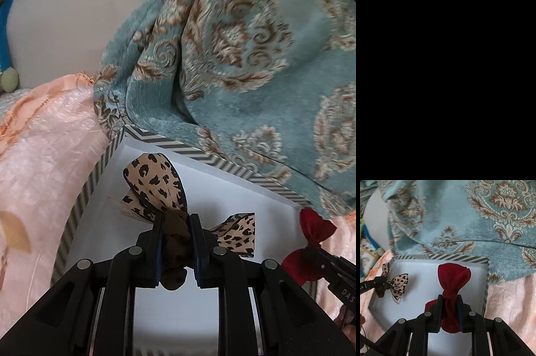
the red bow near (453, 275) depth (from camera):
112 mm.
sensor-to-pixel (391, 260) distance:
280 mm.
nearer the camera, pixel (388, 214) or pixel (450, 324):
Pixel (450, 324).
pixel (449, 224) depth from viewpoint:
224 mm.
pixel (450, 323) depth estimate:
85 mm.
